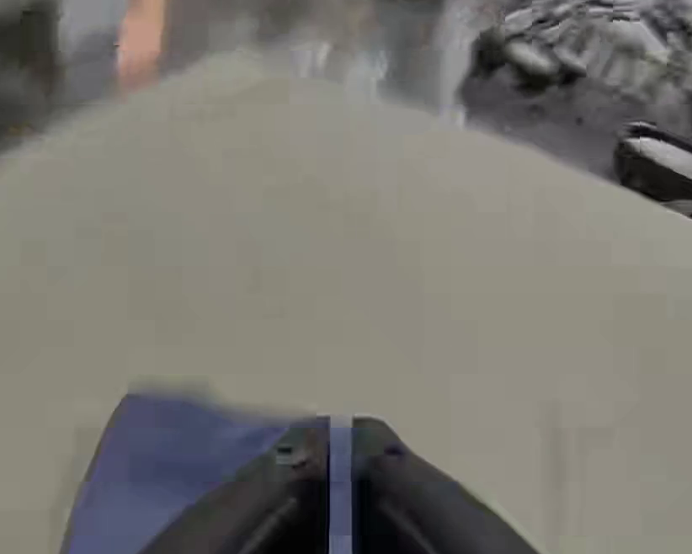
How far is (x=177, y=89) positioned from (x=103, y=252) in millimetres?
482

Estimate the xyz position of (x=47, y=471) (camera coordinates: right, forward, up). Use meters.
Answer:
(-0.212, 0.287, -0.147)

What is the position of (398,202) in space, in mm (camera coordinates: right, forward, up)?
(78, 695, 109)

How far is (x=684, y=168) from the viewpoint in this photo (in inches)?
85.46

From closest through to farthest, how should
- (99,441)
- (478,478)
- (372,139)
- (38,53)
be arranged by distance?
(99,441), (478,478), (372,139), (38,53)

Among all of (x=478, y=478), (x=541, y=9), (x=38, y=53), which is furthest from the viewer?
(x=541, y=9)

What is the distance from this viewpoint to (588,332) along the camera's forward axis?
0.56 metres

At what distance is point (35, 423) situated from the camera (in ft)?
1.02

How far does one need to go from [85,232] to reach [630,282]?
2.564 ft

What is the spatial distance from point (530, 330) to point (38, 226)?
57.6cm

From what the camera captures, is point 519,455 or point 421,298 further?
point 421,298

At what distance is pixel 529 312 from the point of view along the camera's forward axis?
1.859 ft

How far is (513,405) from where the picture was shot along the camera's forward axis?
0.44 meters

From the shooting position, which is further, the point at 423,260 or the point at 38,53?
the point at 38,53

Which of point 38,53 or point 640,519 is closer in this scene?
point 640,519

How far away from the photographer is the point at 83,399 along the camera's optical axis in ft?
1.11

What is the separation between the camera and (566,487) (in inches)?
14.80

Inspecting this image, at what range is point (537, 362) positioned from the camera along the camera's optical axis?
498mm

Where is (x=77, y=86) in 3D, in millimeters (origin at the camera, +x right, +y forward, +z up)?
(-1168, 1744, 793)

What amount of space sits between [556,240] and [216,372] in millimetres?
590

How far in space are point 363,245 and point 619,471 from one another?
1.270 feet

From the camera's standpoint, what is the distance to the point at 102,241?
1.551 ft

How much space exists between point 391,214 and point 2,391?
52.0 cm
